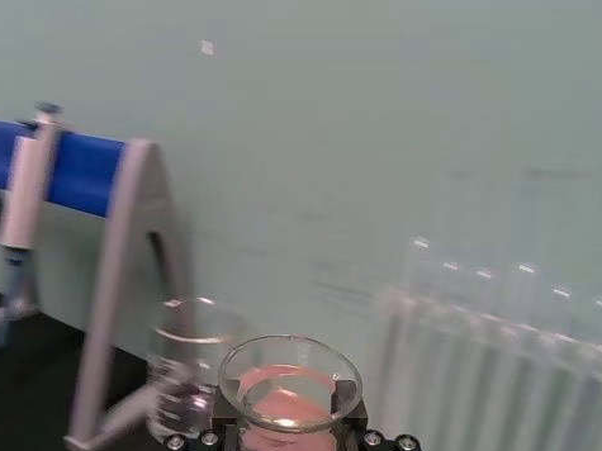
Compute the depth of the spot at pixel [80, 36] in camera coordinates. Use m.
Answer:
0.551
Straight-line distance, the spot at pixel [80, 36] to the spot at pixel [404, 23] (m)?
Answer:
0.370
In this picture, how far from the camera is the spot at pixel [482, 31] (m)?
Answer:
0.365
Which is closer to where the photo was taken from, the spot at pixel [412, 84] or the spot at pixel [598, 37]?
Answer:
spot at pixel [598, 37]
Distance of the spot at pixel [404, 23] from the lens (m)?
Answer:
0.388
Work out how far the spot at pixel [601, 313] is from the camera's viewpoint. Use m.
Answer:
0.358
